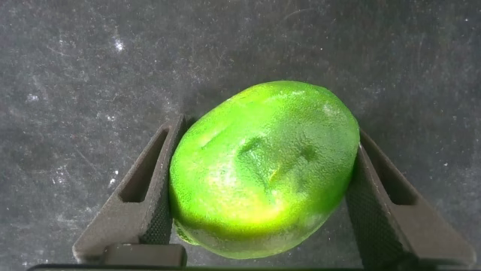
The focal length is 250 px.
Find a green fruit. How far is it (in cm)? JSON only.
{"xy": [263, 162], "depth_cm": 7.8}
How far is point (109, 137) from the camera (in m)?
0.127
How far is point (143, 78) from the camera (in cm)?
11.7
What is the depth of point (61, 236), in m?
0.148
